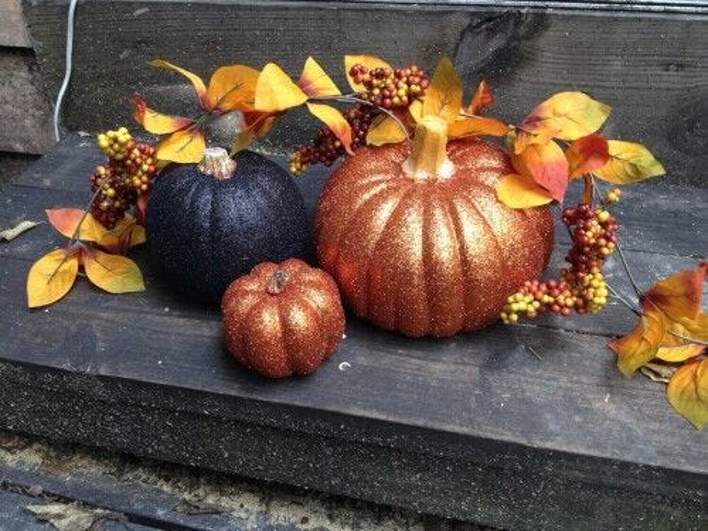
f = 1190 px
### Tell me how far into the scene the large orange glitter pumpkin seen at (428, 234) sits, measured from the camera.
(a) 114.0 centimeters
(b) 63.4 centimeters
a

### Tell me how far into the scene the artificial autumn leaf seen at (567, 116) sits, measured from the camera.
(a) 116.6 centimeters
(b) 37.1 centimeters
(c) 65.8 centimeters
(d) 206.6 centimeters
a

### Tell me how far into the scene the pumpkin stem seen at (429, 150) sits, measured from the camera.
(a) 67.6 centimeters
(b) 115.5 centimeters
b

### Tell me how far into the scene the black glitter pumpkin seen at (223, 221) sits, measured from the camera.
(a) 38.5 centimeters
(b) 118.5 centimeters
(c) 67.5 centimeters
b

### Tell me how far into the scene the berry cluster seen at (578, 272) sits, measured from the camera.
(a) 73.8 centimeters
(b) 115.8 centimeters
b

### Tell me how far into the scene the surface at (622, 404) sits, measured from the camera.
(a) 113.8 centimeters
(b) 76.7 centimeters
a

